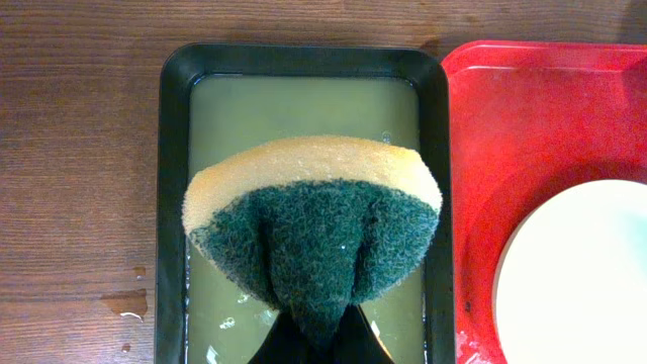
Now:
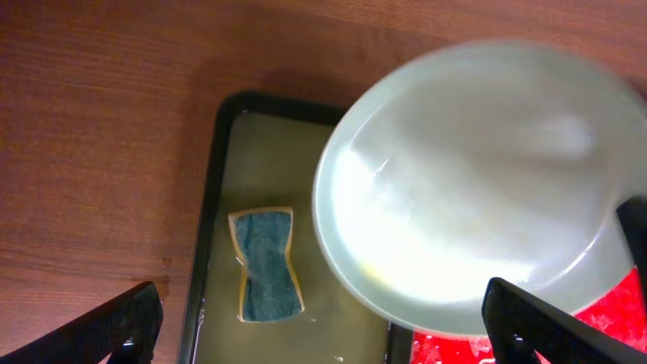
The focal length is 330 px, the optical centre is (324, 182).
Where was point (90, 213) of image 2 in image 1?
[43, 227]
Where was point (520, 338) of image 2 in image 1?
on the gripper
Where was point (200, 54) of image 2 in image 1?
[144, 18]
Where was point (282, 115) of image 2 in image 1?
[250, 74]
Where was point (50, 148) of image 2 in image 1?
out of view
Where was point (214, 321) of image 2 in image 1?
[205, 336]
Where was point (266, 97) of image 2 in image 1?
[222, 52]
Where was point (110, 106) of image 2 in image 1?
[48, 98]
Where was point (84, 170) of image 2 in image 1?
[29, 177]
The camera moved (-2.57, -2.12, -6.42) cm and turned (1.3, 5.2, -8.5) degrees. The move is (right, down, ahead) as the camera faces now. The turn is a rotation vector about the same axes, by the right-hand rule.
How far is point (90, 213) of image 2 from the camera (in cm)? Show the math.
Same point in image 1: (43, 227)
Lens distortion: small
Corrected for the turn = (43, 227) rotated by (-1.3, -5.2, 8.5) degrees = (-18, 191)
Parallax in x = -18 - 90 = -108 px
Pixels from centre = -18 - 324 = -342 px
Depth = (focal length × move right - pixels from centre × move ahead) / parallax = (330 × (-2.57) - (-342) × (-6.42)) / (-108) = (-848.1 - 2195.64) / (-108) = -3043.74 / (-108) = 28.2 cm
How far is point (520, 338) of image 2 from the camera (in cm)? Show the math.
Same point in image 1: it moves with the camera, so can't triangulate
Depth ≈ 8.0 cm
